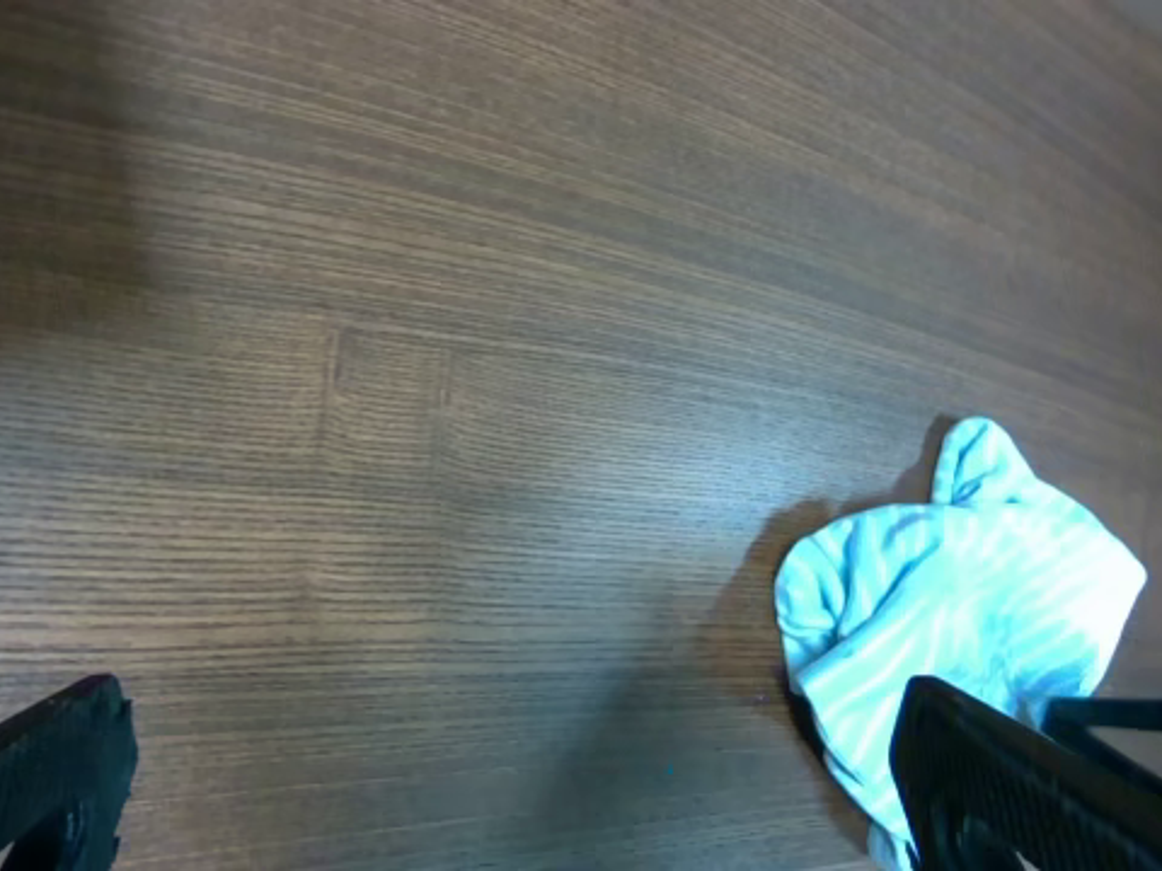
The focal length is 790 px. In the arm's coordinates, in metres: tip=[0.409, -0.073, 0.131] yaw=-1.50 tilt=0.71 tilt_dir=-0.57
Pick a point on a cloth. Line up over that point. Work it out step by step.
Cloth: pixel (971, 589)
Spot straight below the gripper: (281, 594)
Error right in the image ≈ 0.278 m
Error up in the image ≈ -0.007 m
Image right, in the arm's axes = (cos(yaw), sin(yaw)) = (cos(-1.50), sin(-1.50)) = (0.071, -0.997)
Image up, in the arm's axes = (-sin(yaw), cos(yaw)) = (0.997, 0.071)
Move = error right · image right + error up · image up = 0.278 · (0.071, -0.997) + (-0.007) · (0.997, 0.071) = (0.013, -0.278) m
Target = tip + move = (0.409, -0.073) + (0.013, -0.278) = (0.422, -0.351) m
Distance to move = √(0.013² + (-0.278)²) = 0.278 m
Lined up before the move (within 0.02 m)? 0.278 ≥ 0.02, so no
